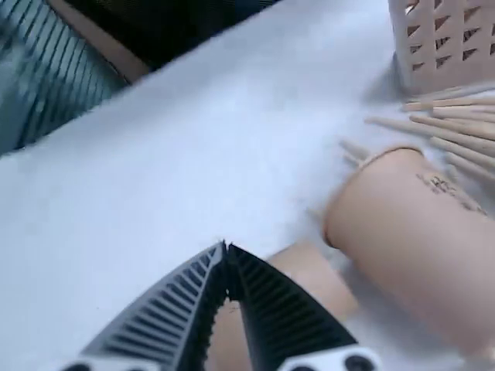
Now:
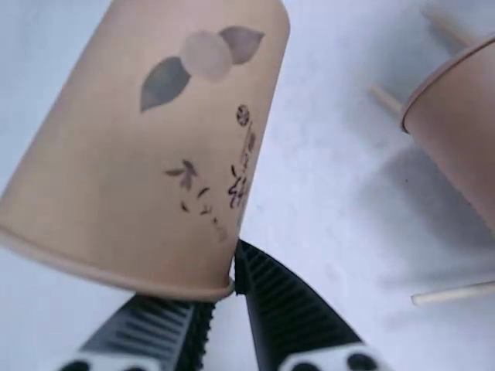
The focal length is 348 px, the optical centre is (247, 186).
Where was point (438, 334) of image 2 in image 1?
out of view
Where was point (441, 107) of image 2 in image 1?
[348, 216]
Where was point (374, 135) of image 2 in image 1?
[320, 248]
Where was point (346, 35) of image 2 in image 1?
[287, 167]
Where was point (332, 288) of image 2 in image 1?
out of view
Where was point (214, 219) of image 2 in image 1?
hidden
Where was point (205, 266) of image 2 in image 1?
out of view
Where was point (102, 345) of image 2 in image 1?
on the gripper
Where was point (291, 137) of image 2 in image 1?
hidden
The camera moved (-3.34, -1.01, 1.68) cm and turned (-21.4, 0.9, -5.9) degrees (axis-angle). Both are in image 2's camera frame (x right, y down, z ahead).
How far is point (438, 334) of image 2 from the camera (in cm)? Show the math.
In image 1: out of view, so can't triangulate
Depth by eye ≈ 18.0 cm
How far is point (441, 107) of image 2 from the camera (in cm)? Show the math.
In image 1: (348, 216)
Lens distortion: small
With the camera's turn undone = (348, 216) rotated by (21.4, -0.9, 5.9) degrees = (348, 94)
Shift in x = 348 - 441 = -93 px
Pixels from centre = 348 - 247 = 101 px
Depth = (focal length * move right - pixels from centre * move ahead) / shift = (348 * (-3.34) - 101 * 1.68) / (-93) = (-1162.32 - 169.68) / (-93) = -1332 / (-93) = 14.3 cm
